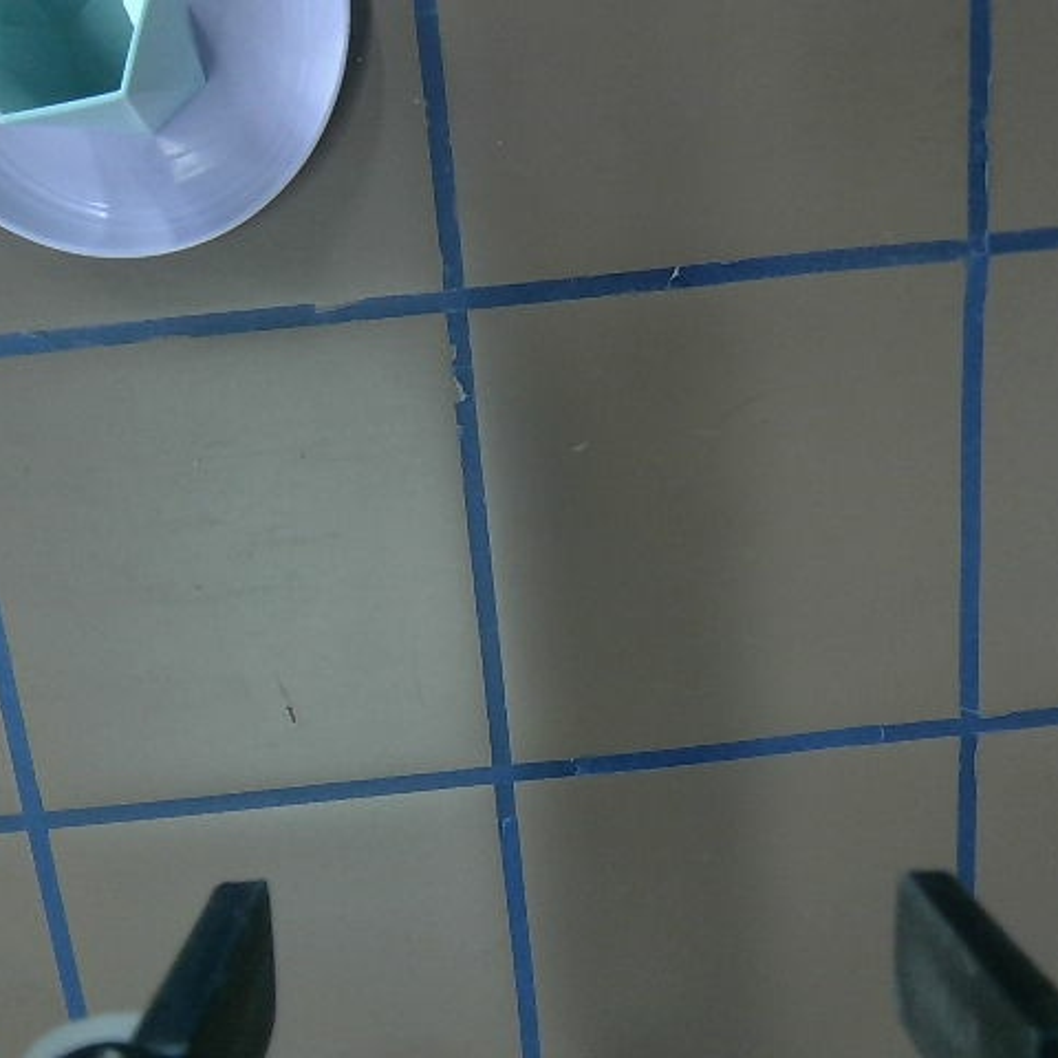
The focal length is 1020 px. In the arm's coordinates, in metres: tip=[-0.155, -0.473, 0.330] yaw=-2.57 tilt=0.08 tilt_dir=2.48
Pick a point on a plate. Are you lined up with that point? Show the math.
Plate: at (203, 164)
Going straight down, the gripper lands at: (507, 517)
Gap right in the picture: about -0.130 m
Gap up in the picture: about 0.163 m
Picture right, in the arm's axes = (cos(yaw), sin(yaw)) = (cos(-2.57), sin(-2.57)) = (-0.841, -0.541)
Picture up, in the arm's axes = (-sin(yaw), cos(yaw)) = (0.541, -0.841)
Move = gap right * picture right + gap up * picture up = -0.130 * (-0.841, -0.541) + 0.163 * (0.541, -0.841) = (0.198, -0.067) m
New position = tip + move = (-0.155, -0.473) + (0.198, -0.067) = (0.043, -0.540) m
Distance to move = sqrt(0.198^2 + (-0.067)^2) = 0.209 m
Lined up (within 0.02 m)? 0.209 >= 0.02, so no
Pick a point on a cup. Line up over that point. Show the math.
Cup: at (40, 56)
Going straight down, the gripper lands at: (507, 517)
Gap right in the picture: about -0.187 m
Gap up in the picture: about 0.202 m
Picture right, in the arm's axes = (cos(yaw), sin(yaw)) = (cos(-2.57), sin(-2.57)) = (-0.841, -0.541)
Picture up, in the arm's axes = (-sin(yaw), cos(yaw)) = (0.541, -0.841)
Move = gap right * picture right + gap up * picture up = -0.187 * (-0.841, -0.541) + 0.202 * (0.541, -0.841) = (0.267, -0.069) m
New position = tip + move = (-0.155, -0.473) + (0.267, -0.069) = (0.112, -0.542) m
Distance to move = sqrt(0.267^2 + (-0.069)^2) = 0.276 m
Already lined up (within 0.02 m)? 0.276 >= 0.02, so no
